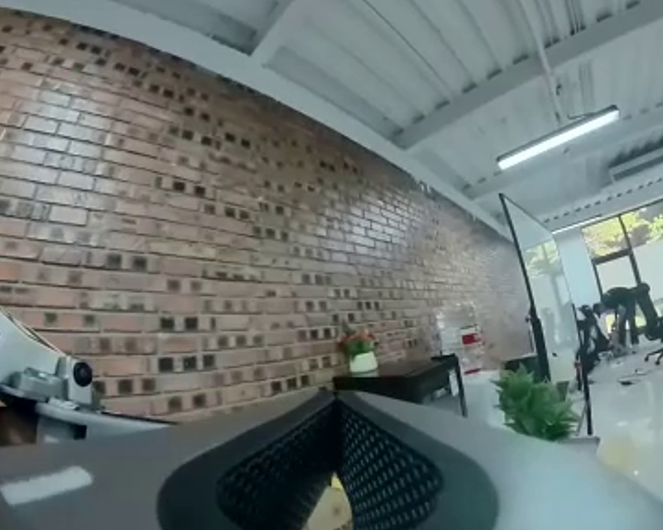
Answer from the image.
<question>Please estimate how far the plant at column 538, row 405 lies from the spot at pixel column 269, row 372. Give it in m. Answer in JSON.</question>
<answer>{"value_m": 0.85}</answer>
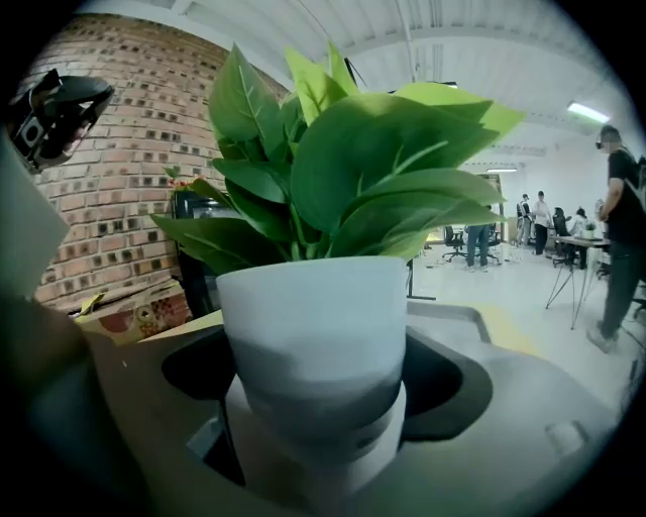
<question>Please estimate how far the spot at pixel column 190, row 314 lies from the spot at pixel column 195, row 213. Give it in m. Answer in JSON.</question>
<answer>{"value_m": 0.25}</answer>
